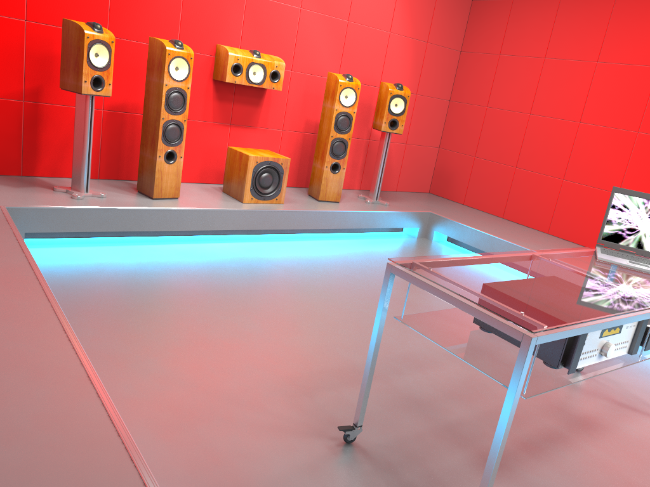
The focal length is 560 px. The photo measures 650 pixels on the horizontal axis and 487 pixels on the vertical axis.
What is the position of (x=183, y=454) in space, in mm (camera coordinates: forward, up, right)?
(1780, -667, -449)

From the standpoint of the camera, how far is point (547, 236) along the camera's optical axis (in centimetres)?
495

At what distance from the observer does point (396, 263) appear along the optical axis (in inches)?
70.1

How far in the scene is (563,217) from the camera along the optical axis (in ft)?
16.2

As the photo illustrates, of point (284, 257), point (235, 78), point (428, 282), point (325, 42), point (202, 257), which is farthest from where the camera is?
point (325, 42)

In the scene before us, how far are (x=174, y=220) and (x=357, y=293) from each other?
4.26 feet

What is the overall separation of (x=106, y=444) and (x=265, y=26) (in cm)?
381

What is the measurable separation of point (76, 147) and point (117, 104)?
62 cm

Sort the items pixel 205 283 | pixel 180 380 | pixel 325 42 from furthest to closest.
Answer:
pixel 325 42, pixel 205 283, pixel 180 380

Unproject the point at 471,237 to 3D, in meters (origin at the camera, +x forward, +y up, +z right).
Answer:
(4.77, 0.05, 1.24)

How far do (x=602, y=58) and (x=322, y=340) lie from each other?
359 centimetres

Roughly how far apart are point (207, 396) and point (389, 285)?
2.74 ft

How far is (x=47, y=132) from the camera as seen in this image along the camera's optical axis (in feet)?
12.5

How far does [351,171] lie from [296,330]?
2918 mm

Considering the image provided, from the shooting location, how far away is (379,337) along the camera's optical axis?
187cm

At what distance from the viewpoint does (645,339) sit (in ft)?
6.30

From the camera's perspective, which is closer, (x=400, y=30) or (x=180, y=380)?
(x=180, y=380)

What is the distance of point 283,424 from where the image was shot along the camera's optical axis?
6.64ft

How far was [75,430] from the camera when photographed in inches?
56.0

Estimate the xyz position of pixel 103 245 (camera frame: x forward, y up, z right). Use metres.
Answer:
(3.51, -0.01, -1.38)

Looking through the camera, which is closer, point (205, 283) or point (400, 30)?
point (205, 283)

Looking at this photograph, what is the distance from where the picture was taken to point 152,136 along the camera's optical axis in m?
3.74

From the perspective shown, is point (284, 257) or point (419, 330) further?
point (284, 257)
